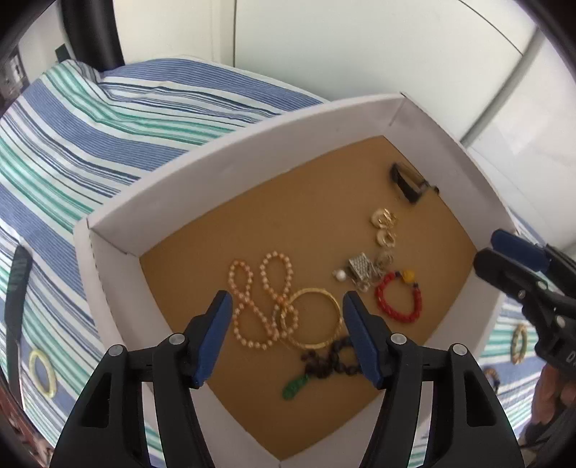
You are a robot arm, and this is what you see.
the spot at (286, 377) → the spot at (287, 184) length (inches): 9.2
depth reading for the spot at (304, 58) (inches): 12.3
3D dist the spot at (208, 354) to the spot at (288, 277) (inches): 6.6
viewer distance to the spot at (133, 197) (inches): 6.0
camera-to-spot at (246, 203) distance (inches): 10.5
the spot at (286, 377) camera range (inches): 7.7
farther target (the spot at (287, 184), the spot at (288, 277)): spot at (287, 184)
